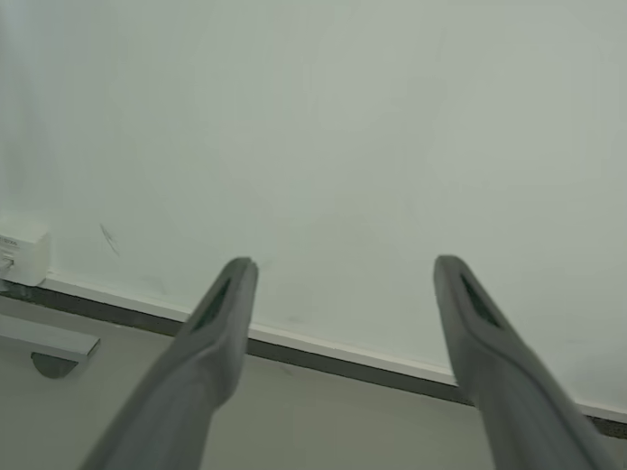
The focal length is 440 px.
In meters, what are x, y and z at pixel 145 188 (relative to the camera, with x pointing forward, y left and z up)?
(0.704, 0.263, 0.074)

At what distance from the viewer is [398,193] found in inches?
26.14

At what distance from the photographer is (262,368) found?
31.72 inches

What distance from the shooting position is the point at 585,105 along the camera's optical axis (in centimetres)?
58.0

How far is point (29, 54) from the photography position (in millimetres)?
634

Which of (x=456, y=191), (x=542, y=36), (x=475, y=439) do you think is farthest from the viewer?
(x=475, y=439)

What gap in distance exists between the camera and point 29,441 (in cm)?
59.8

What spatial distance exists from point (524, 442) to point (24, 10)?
0.78 metres

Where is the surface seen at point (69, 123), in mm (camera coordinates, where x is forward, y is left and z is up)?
(671, 366, 169)

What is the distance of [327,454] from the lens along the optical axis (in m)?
0.68

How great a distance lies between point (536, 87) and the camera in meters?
0.58

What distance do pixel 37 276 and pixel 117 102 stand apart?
33.9 centimetres

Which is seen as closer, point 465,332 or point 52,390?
point 465,332

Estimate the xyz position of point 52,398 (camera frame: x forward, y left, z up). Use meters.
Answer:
(0.661, 0.387, -0.244)

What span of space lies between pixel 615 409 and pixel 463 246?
1.579 feet

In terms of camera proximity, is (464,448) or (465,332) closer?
(465,332)

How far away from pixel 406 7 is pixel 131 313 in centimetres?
67.0

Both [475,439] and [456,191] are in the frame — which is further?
[475,439]

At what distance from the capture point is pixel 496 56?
1.864 ft

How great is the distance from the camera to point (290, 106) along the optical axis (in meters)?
0.63

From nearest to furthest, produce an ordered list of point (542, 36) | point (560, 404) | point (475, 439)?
point (560, 404), point (542, 36), point (475, 439)

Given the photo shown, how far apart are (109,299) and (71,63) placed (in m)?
0.39

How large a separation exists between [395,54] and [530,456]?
594mm
